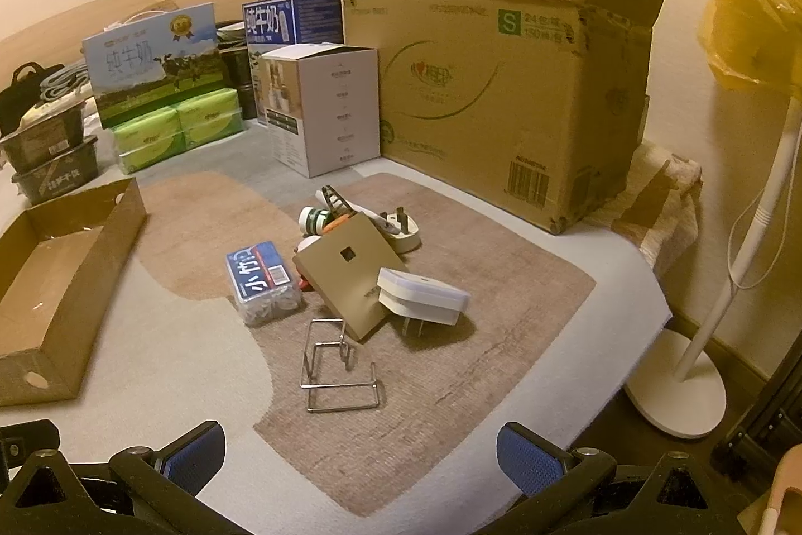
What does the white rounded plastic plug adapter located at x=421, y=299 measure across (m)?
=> 0.032 metres
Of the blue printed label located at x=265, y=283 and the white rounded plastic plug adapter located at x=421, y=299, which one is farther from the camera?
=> the blue printed label
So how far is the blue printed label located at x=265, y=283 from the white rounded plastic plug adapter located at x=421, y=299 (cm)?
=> 14.1 centimetres
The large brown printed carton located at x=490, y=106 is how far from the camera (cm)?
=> 42.5 centimetres
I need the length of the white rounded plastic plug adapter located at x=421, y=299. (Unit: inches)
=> 2.8 inches
